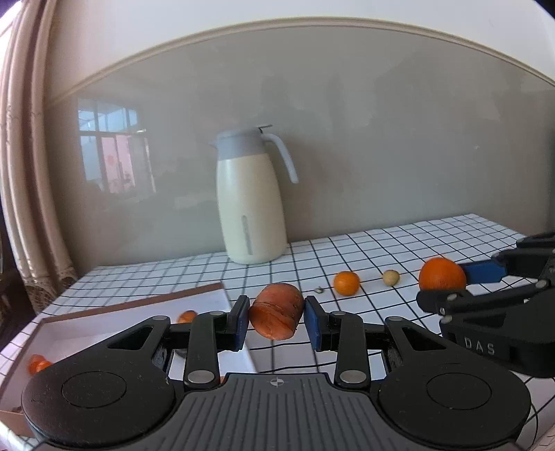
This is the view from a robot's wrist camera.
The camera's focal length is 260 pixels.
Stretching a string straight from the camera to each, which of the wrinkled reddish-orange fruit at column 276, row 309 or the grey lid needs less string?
the wrinkled reddish-orange fruit
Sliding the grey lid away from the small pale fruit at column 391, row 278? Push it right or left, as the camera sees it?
left
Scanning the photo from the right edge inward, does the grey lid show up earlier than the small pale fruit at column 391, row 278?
no
